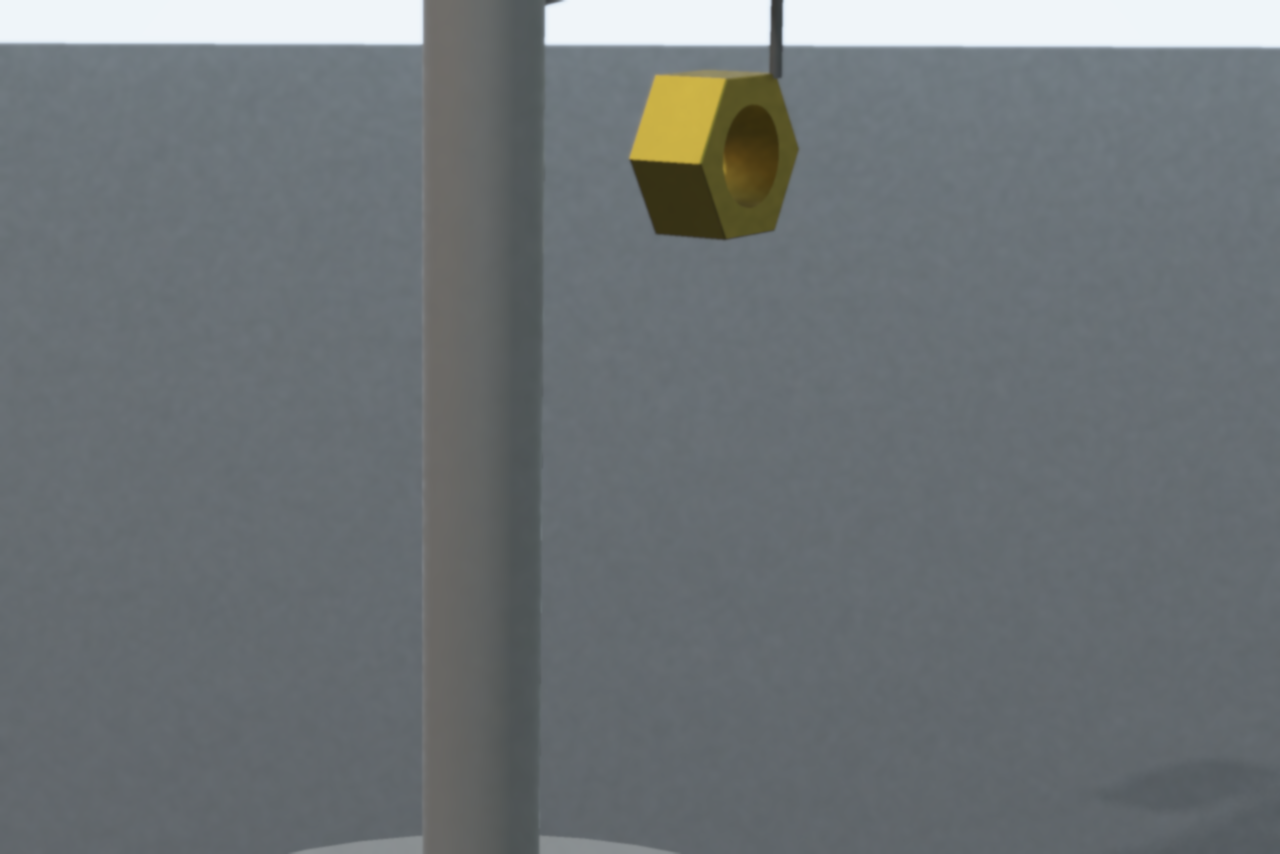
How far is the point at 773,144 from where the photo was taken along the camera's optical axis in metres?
0.604

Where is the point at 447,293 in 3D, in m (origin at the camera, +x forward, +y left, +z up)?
(0.521, 0.034, 0.023)

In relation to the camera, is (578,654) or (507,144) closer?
(507,144)

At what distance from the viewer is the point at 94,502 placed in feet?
3.374

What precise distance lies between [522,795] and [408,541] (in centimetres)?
43.7

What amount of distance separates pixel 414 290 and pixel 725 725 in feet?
2.924

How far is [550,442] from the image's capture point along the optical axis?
3.796ft

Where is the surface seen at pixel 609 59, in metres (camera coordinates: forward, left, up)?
(4.292, 0.044, 0.530)

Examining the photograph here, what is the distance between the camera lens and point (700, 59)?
4327 mm

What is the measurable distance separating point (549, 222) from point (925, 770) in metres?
1.299

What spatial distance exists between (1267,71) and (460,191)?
12.484ft

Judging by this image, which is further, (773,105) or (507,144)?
(773,105)

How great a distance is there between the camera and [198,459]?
43.76 inches

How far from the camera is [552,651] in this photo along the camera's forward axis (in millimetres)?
828

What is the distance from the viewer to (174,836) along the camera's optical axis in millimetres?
658

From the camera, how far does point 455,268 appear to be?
519mm

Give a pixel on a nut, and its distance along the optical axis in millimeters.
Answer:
(714, 154), 584 millimeters
